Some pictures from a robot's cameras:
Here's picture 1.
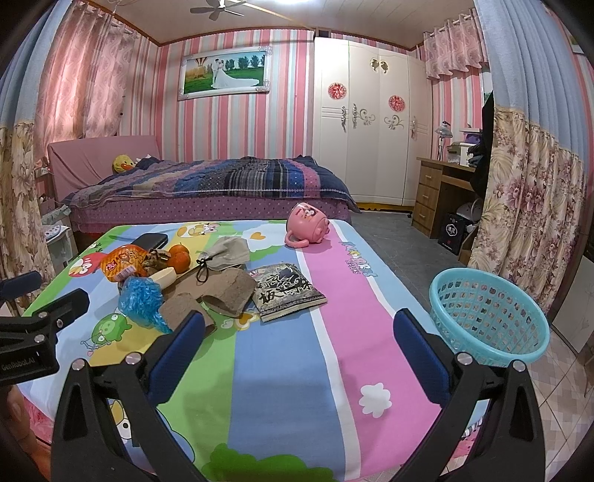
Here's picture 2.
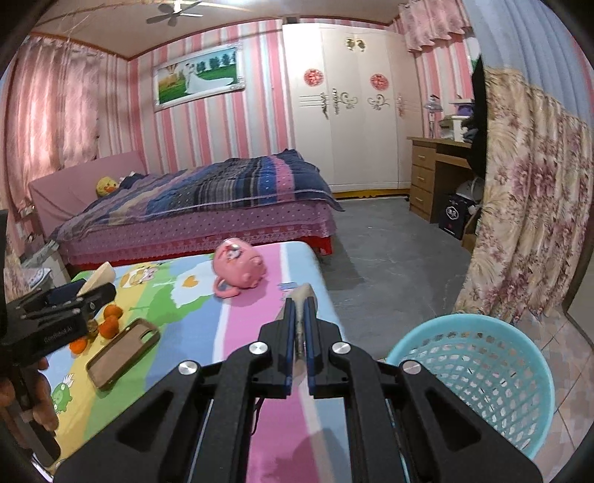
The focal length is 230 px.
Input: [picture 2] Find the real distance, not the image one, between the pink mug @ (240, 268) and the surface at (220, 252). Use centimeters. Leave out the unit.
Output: 4.6
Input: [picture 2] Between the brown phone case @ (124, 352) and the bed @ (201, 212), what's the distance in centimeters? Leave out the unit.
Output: 91.9
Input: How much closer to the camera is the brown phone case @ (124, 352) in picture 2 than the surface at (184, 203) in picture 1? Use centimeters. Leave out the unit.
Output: 92.2
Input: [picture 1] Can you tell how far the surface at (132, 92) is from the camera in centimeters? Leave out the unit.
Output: 187.7
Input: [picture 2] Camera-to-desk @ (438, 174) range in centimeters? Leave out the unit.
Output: 156.6
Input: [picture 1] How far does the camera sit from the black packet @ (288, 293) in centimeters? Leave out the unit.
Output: 29.8
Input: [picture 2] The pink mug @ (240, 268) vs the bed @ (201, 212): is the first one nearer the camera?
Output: yes
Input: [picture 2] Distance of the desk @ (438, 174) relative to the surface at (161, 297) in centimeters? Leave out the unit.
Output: 197.4
